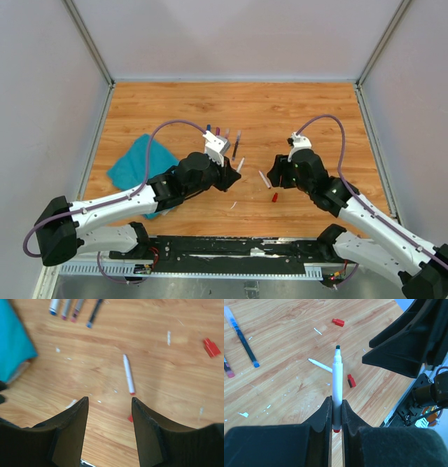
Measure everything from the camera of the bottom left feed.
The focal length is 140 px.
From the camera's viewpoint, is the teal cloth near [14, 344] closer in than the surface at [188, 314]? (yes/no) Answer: no
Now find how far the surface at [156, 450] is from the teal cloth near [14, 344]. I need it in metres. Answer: 0.402 m
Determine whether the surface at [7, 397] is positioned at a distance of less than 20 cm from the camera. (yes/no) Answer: no
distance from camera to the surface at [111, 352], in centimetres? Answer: 29.0 cm
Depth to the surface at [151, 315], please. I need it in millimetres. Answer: 266 mm
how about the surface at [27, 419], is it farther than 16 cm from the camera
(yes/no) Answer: yes
